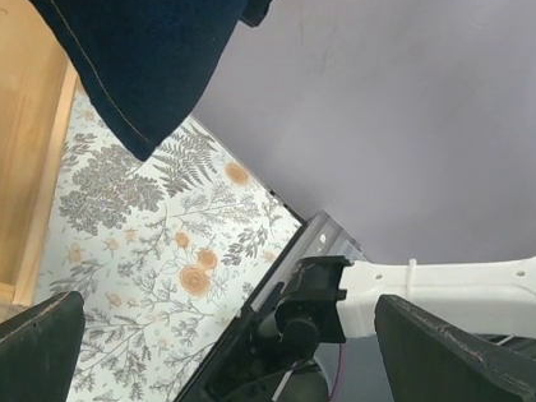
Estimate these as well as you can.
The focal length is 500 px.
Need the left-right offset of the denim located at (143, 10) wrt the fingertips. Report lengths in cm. 4.6 centimeters left
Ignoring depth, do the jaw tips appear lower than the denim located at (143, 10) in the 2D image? yes
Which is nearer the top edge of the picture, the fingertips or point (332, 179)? point (332, 179)
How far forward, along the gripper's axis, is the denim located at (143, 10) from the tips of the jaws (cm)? 17.5 centimeters
